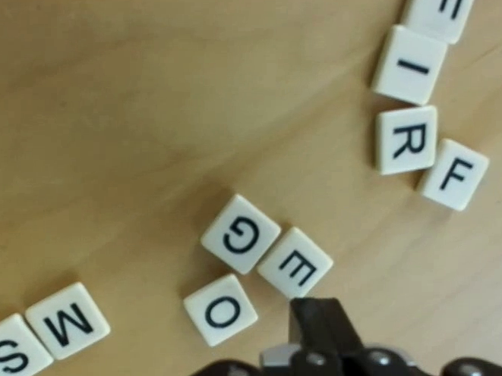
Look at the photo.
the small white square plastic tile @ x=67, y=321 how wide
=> 1.9cm
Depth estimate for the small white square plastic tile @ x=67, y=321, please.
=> 16.3cm
